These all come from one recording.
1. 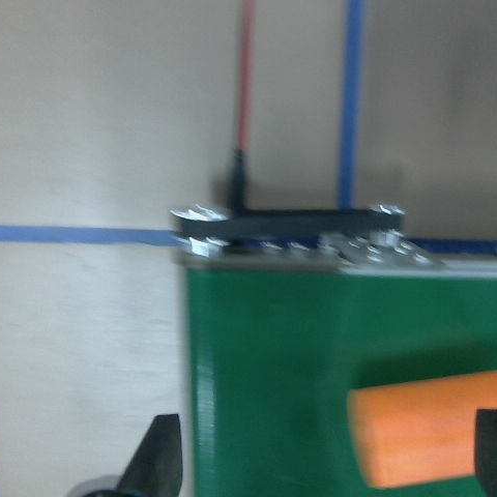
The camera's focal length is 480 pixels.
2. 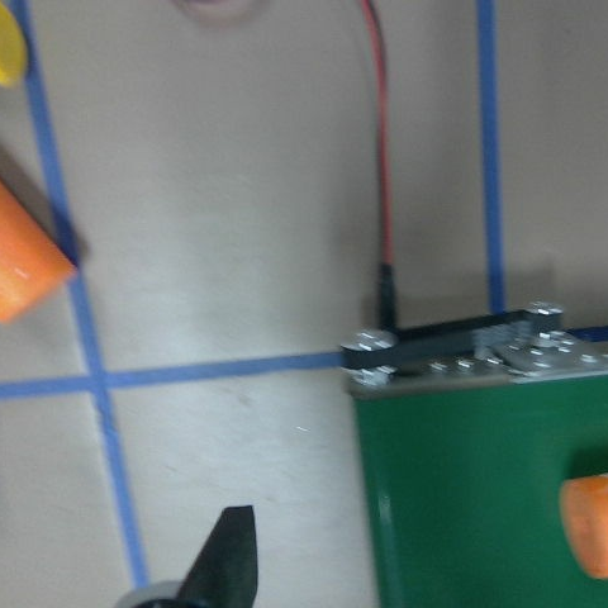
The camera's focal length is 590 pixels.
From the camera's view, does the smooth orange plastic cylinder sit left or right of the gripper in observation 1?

Right.

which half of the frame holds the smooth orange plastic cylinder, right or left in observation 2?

Left.

